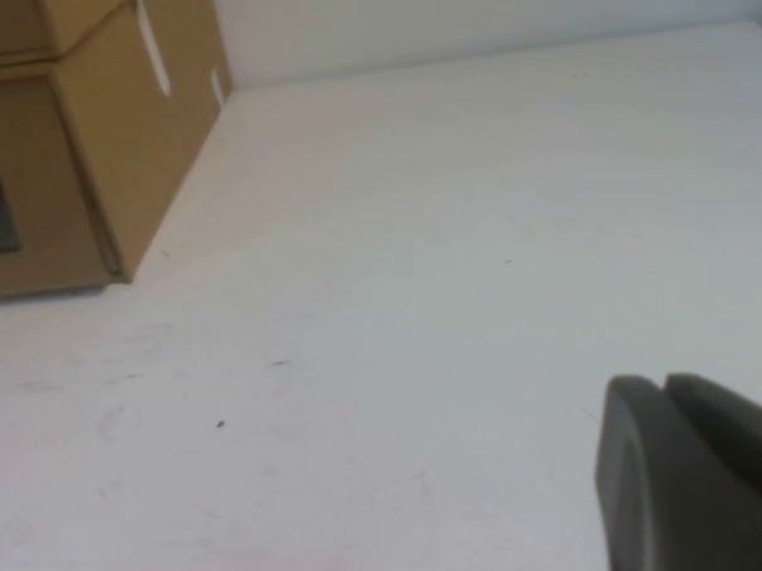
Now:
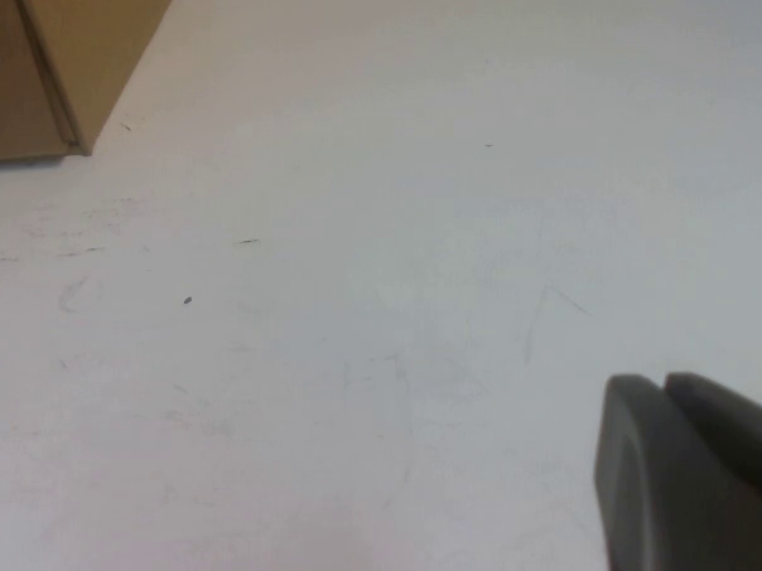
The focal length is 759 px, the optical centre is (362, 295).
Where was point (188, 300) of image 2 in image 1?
[221, 424]
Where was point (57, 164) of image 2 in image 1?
[100, 292]
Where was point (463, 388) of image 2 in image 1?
[491, 514]
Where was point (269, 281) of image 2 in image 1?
[298, 404]
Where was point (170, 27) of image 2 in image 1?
[208, 156]
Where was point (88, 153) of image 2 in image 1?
[130, 280]
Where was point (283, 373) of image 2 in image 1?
[312, 499]
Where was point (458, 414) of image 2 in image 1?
[486, 541]
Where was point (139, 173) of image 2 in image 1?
[176, 298]
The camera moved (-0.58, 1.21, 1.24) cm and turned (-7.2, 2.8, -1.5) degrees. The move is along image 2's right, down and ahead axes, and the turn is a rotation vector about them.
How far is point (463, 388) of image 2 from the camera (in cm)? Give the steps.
Same point in image 1: (491, 514)
Lens distortion: small
With the camera's turn undone = (491, 514) rotated by (7.2, -2.8, 1.5) degrees = (446, 415)
Shift in y = 415 − 388 = 27 px
Pixels from centre = 415 − 295 = 120 px
Depth = (focal length × move down − pixels from centre × move ahead) / shift = (759 × 1.21 − 120 × 1.24) / 27 = (918.39 − 148.8) / 27 = 769.59 / 27 = 28.5 cm
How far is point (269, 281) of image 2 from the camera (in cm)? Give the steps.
Same point in image 1: (298, 404)
Lens distortion: small
With the camera's turn undone = (298, 404) rotated by (7.2, -2.8, 1.5) degrees = (260, 306)
Shift in y = 306 − 281 = 25 px
Pixels from centre = 306 − 295 = 11 px
Depth = (focal length × move down − pixels from centre × move ahead) / shift = (759 × 1.21 − 11 × 1.24) / 25 = (918.39 − 13.64) / 25 = 904.75 / 25 = 36.2 cm
